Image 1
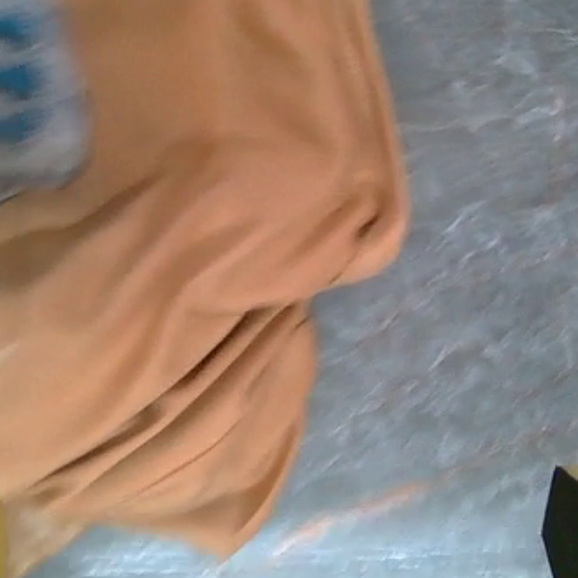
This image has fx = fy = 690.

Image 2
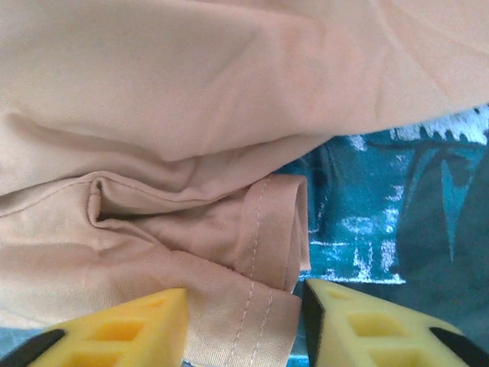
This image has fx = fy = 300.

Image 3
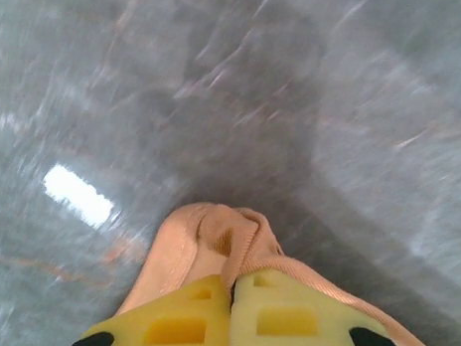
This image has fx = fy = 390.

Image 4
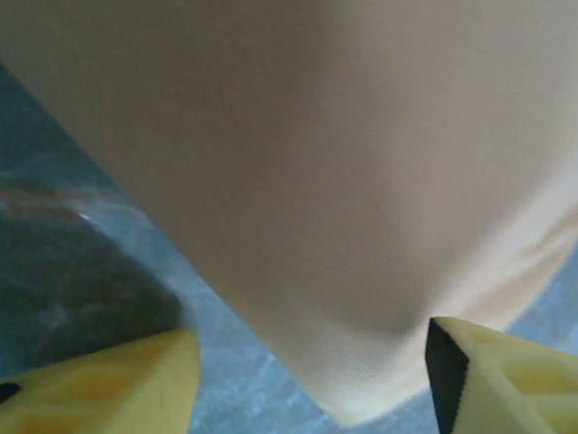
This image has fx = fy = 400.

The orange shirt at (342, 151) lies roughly 5 centimeters from the fingertips.
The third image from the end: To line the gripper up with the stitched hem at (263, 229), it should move 1 centimeter right and 2 centimeters up.
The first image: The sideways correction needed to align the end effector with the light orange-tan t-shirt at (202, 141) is 2 centimeters left.
